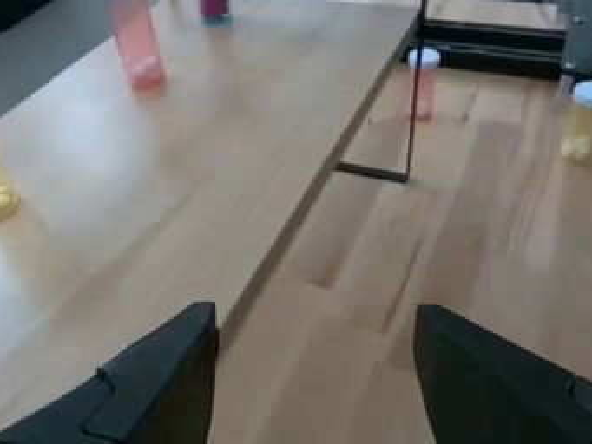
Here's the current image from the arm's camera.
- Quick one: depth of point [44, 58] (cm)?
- around 265.1 cm
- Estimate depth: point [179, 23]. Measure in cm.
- around 39.4 cm
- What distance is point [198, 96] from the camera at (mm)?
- around 319 mm
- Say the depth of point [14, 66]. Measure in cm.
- around 261.7 cm
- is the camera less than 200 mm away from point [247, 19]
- no
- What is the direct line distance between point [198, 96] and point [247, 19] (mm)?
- around 101 mm
